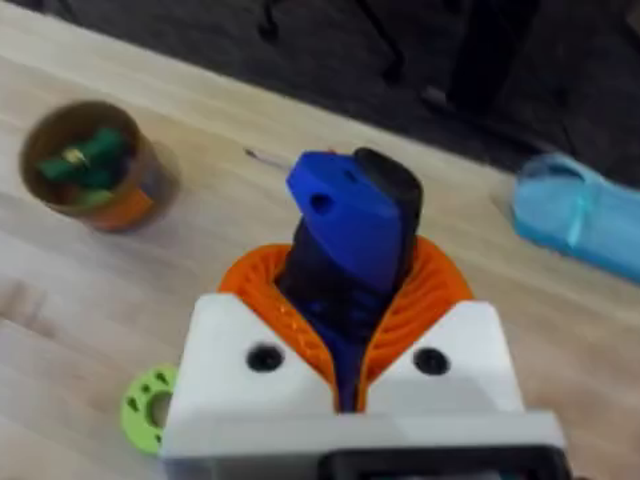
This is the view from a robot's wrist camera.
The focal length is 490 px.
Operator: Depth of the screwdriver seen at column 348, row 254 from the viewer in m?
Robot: around 0.163m
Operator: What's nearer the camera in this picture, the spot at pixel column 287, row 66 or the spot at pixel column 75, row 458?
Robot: the spot at pixel column 75, row 458
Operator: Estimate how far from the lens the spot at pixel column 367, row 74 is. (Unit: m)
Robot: around 1.875m
